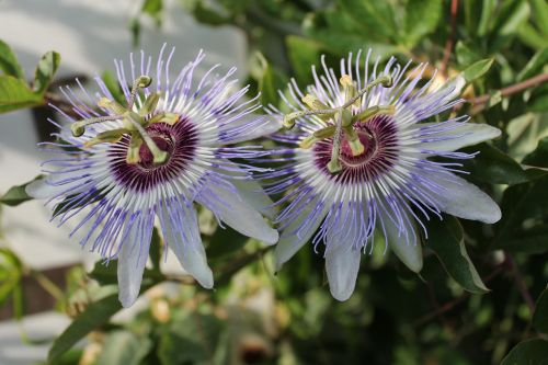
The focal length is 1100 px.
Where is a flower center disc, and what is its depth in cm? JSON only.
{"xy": [146, 168], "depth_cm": 35.3}
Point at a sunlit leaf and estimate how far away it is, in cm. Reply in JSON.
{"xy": [493, 166], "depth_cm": 33.8}
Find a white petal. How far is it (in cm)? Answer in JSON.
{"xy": [343, 252], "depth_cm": 33.5}
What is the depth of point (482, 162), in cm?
34.2
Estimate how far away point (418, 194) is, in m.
0.340
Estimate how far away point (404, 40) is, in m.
0.405
